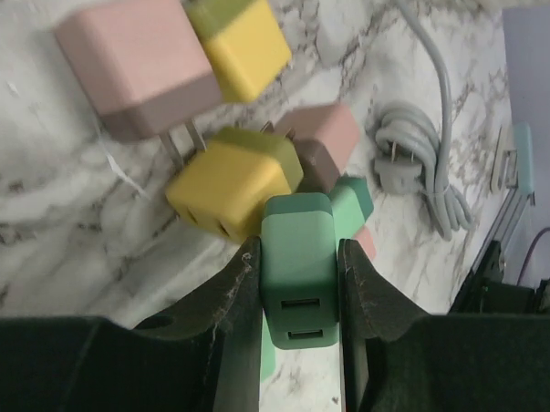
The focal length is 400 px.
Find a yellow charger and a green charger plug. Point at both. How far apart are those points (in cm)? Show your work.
Yellow charger: pixel (228, 180), depth ~ 15.8 cm
Green charger plug: pixel (300, 285), depth ~ 12.6 cm
Offset in the image plane ~ 4.7 cm
Depth offset = 15.8 - 12.6 = 3.2 cm
Total distance = sqrt(offset in the image plane**2 + depth offset**2) = sqrt(4.7**2 + 3.2**2) = 5.7 cm
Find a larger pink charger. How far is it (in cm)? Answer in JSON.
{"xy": [136, 61], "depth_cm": 13.3}
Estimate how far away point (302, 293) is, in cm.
12.7
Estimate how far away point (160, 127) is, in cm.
14.1
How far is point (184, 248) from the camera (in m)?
0.181
